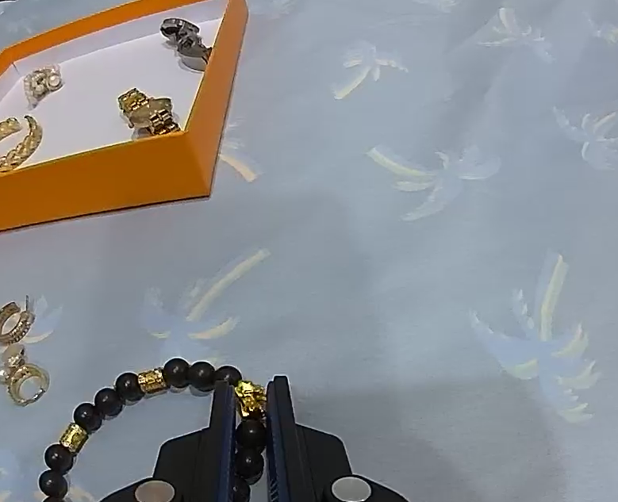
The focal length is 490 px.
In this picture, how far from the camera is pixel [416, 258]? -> 0.156 m
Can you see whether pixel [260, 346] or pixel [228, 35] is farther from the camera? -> pixel [228, 35]
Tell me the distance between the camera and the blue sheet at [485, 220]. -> 0.162 m
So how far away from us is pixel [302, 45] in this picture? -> 0.273 m
